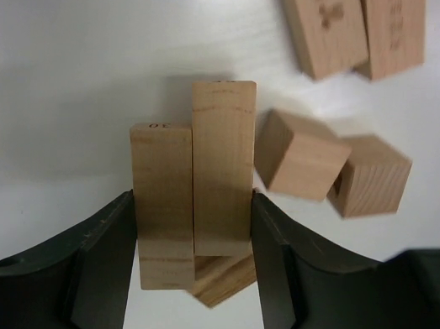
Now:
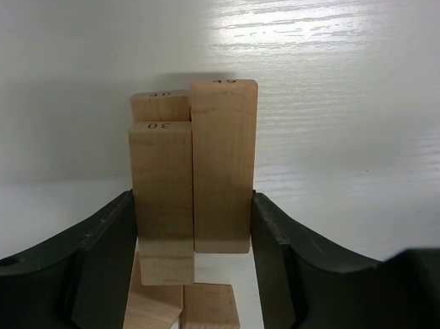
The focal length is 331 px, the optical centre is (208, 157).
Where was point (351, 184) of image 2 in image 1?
out of view
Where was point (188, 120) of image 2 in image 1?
moved
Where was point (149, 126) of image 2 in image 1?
moved
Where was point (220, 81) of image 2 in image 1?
moved
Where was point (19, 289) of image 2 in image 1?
on the gripper
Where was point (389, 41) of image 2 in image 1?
out of view
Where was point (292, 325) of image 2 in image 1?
on the gripper
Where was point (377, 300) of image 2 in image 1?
on the gripper
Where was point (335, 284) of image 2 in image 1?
on the gripper
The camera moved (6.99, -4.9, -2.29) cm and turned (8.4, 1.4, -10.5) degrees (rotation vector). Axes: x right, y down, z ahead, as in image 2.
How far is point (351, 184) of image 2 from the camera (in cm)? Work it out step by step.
Match in image 1: out of view, so can't triangulate
Depth ≈ 17.7 cm
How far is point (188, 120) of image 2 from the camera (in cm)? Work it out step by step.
Match in image 1: it moved, so can't triangulate
Depth ≈ 14.4 cm
